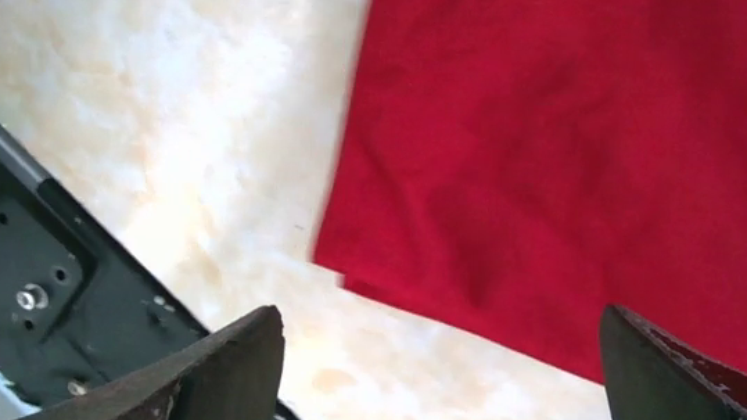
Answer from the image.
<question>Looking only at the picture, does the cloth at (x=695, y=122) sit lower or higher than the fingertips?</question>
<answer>Higher</answer>
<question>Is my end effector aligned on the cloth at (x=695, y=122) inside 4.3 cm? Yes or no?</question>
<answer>No</answer>
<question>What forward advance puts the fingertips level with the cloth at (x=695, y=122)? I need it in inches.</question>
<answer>3.3</answer>
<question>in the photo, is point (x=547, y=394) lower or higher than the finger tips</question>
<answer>Lower</answer>
